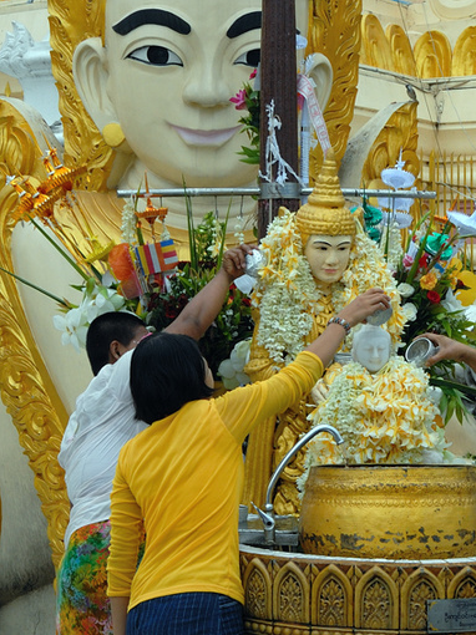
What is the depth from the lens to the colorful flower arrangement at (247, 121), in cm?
485.9
